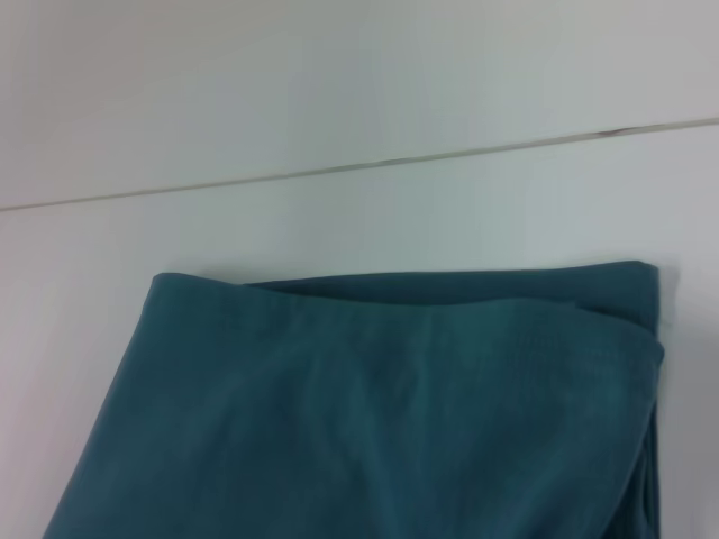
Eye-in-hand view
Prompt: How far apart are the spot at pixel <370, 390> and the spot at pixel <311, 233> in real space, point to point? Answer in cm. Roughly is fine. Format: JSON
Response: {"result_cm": 11}

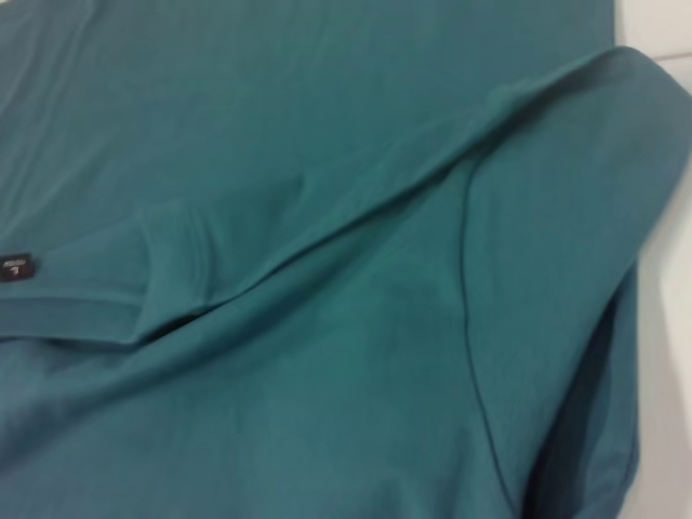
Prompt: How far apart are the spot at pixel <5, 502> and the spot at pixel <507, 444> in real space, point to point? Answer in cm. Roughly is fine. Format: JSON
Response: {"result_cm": 22}

